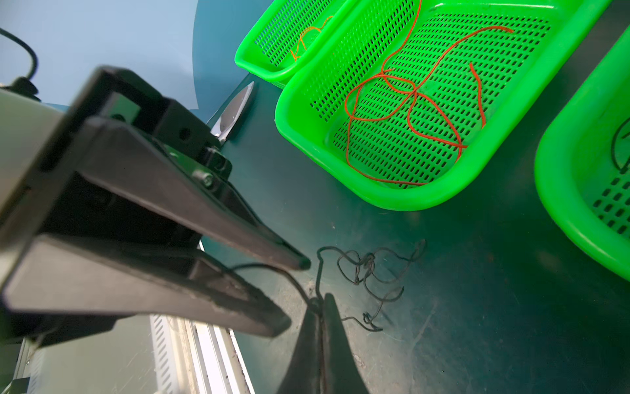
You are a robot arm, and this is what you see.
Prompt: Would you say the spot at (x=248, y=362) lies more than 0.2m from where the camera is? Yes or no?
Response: Yes

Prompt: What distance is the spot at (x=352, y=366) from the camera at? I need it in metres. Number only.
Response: 0.061

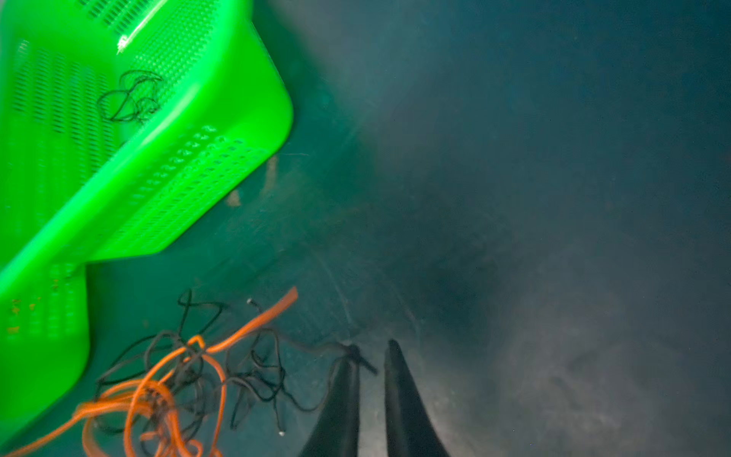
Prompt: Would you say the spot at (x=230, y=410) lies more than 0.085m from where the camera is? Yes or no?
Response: Yes

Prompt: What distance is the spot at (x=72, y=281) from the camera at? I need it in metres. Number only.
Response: 0.263

